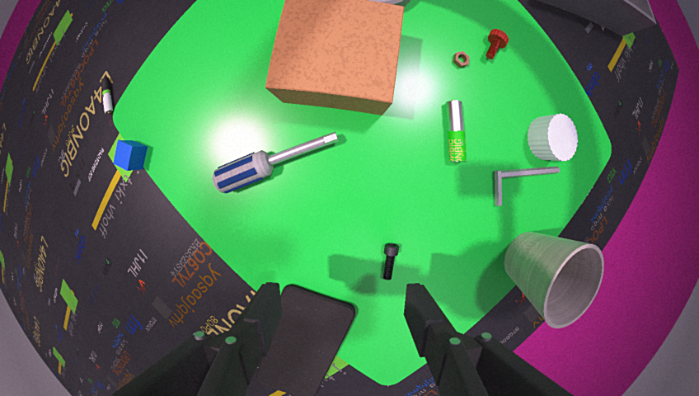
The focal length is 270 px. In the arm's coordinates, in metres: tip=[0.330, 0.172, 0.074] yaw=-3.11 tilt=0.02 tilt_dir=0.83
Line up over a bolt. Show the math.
Bolt: at (389, 259)
Going straight down, the gripper lands at: (344, 257)
Gap right in the picture ≈ 0.038 m
Gap up in the picture ≈ 0.002 m
Picture right, in the arm's axes = (cos(yaw), sin(yaw)) = (cos(-3.11), sin(-3.11)) = (-1.000, -0.032)
Picture up, in the arm's axes = (-sin(yaw), cos(yaw)) = (0.032, -1.000)
Move = gap right × picture right + gap up × picture up = 0.038 × (-1.000, -0.032) + 0.002 × (0.032, -1.000) = (-0.038, -0.003) m
Target = tip + move = (0.330, 0.172) + (-0.038, -0.003) = (0.292, 0.169) m
Length of the move = √((-0.038)² + (-0.003)²) = 0.038 m
Lined up already (within 0.02 m)? 0.038 ≥ 0.02, so no
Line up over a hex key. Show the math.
Hex key: at (518, 174)
Going straight down, the gripper lands at: (344, 257)
Gap right in the picture ≈ 0.158 m
Gap up in the picture ≈ 0.076 m
Picture right, in the arm's axes = (cos(yaw), sin(yaw)) = (cos(-3.11), sin(-3.11)) = (-1.000, -0.032)
Picture up, in the arm's axes = (-sin(yaw), cos(yaw)) = (0.032, -1.000)
Move = gap right × picture right + gap up × picture up = 0.158 × (-1.000, -0.032) + 0.076 × (0.032, -1.000) = (-0.156, -0.081) m
Target = tip + move = (0.330, 0.172) + (-0.156, -0.081) = (0.174, 0.091) m
Length of the move = √((-0.156)² + (-0.081)²) = 0.176 m
Lined up already (within 0.02 m)? 0.176 ≥ 0.02, so no
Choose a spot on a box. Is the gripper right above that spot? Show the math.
Box: at (336, 54)
Going straight down, the gripper lands at: (344, 257)
Gap right in the picture ≈ -0.006 m
Gap up in the picture ≈ 0.151 m
Picture right, in the arm's axes = (cos(yaw), sin(yaw)) = (cos(-3.11), sin(-3.11)) = (-1.000, -0.032)
Picture up, in the arm's axes = (-sin(yaw), cos(yaw)) = (0.032, -1.000)
Move = gap right × picture right + gap up × picture up = -0.006 × (-1.000, -0.032) + 0.151 × (0.032, -1.000) = (0.011, -0.151) m
Target = tip + move = (0.330, 0.172) + (0.011, -0.151) = (0.341, 0.021) m
Length of the move = √(0.011² + (-0.151)²) = 0.151 m
Lined up (within 0.02 m)? 0.151 ≥ 0.02, so no
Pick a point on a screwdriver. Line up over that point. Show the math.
Screwdriver: at (261, 164)
Going straight down, the gripper lands at: (344, 257)
Gap right in the picture ≈ -0.063 m
Gap up in the picture ≈ 0.080 m
Picture right, in the arm's axes = (cos(yaw), sin(yaw)) = (cos(-3.11), sin(-3.11)) = (-1.000, -0.032)
Picture up, in the arm's axes = (-sin(yaw), cos(yaw)) = (0.032, -1.000)
Move = gap right × picture right + gap up × picture up = -0.063 × (-1.000, -0.032) + 0.080 × (0.032, -1.000) = (0.066, -0.078) m
Target = tip + move = (0.330, 0.172) + (0.066, -0.078) = (0.396, 0.094) m
Length of the move = √(0.066² + (-0.078)²) = 0.102 m
Lined up already (within 0.02 m)? 0.102 ≥ 0.02, so no
